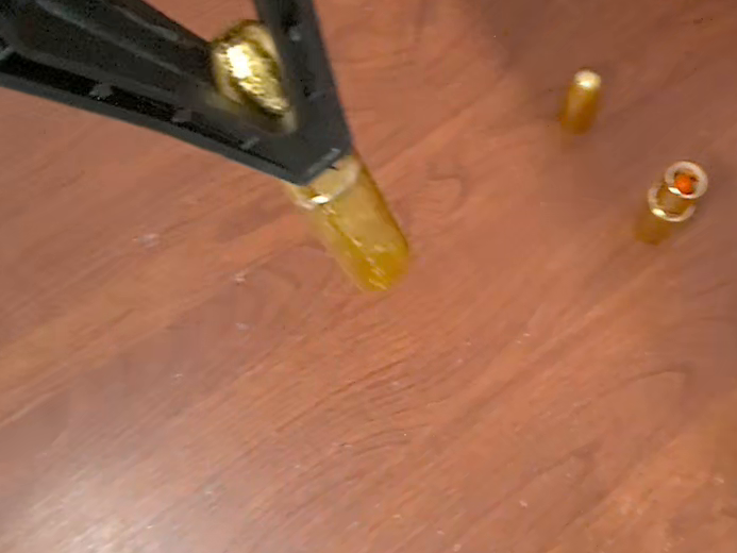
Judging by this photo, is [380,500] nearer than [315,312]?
Yes

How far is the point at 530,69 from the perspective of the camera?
36.4 cm

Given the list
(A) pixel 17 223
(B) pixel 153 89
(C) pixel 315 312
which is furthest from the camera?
(A) pixel 17 223

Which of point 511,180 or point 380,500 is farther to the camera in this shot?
point 511,180

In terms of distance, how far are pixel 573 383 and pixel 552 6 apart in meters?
0.190

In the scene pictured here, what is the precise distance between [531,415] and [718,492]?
0.090m

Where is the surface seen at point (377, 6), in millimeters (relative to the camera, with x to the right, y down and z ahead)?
(6, -136, 385)

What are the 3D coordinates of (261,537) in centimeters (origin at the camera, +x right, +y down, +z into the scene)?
(-3.9, 10.0, 33.0)

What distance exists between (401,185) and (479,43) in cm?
8.6

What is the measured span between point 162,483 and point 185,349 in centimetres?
5.3

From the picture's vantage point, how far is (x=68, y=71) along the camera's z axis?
0.481ft

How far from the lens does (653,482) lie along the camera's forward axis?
0.309 metres

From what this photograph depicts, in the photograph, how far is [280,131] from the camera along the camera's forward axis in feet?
0.530

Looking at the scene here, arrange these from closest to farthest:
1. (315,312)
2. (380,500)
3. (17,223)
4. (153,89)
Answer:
(153,89)
(380,500)
(315,312)
(17,223)

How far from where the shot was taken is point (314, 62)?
14.6 centimetres

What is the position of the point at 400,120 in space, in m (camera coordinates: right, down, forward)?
(0.018, -0.075, 0.367)

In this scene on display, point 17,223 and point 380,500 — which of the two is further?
point 17,223

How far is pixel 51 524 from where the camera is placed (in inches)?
13.55

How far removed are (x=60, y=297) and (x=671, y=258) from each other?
11.13 inches

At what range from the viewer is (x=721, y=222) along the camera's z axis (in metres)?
0.331

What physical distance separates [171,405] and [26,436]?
5.8 centimetres

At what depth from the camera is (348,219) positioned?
0.181 metres

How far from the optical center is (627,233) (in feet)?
1.106
